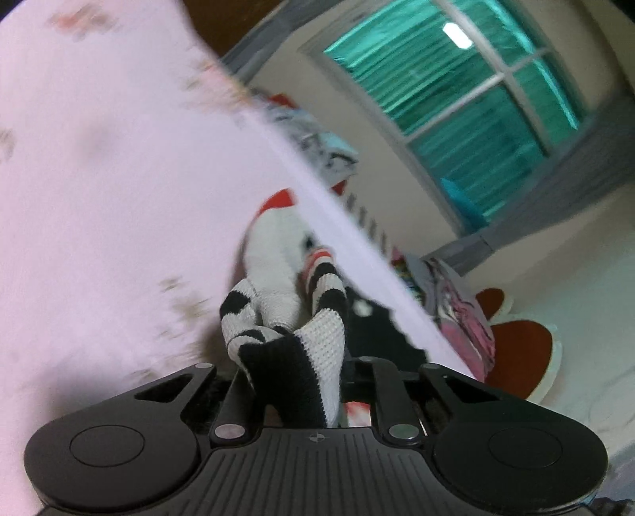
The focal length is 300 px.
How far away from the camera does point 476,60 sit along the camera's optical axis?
129.1 centimetres

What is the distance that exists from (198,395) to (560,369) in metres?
1.58

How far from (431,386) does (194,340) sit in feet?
0.35

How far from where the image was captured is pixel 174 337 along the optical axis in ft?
0.41

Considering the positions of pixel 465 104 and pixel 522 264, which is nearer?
pixel 465 104

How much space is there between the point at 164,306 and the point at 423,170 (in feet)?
5.96

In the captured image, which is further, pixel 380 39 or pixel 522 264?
pixel 522 264

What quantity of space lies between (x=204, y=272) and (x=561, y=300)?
1.92m

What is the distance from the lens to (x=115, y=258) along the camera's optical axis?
0.12 m

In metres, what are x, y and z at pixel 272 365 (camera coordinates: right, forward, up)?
(-0.013, 0.078, -0.025)

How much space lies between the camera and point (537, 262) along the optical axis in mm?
1700

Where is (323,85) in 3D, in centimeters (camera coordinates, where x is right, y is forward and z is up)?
(3.0, 149.6, 112.4)

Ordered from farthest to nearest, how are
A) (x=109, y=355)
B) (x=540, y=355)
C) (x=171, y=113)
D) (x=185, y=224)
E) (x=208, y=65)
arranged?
(x=540, y=355)
(x=208, y=65)
(x=171, y=113)
(x=185, y=224)
(x=109, y=355)

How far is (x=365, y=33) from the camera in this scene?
136.9 centimetres

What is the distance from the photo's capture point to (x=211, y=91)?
30.8 centimetres

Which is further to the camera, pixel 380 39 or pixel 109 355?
pixel 380 39

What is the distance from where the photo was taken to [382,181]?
1.71 metres

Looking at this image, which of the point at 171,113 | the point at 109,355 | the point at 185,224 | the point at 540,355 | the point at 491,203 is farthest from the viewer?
the point at 491,203

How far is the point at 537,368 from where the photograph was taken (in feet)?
3.57

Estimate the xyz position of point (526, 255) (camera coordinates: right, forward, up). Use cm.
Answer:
(146.2, 171.7, 13.7)

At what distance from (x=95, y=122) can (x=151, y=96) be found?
9.0cm

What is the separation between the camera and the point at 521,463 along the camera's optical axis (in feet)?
0.14

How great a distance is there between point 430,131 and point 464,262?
0.88 m
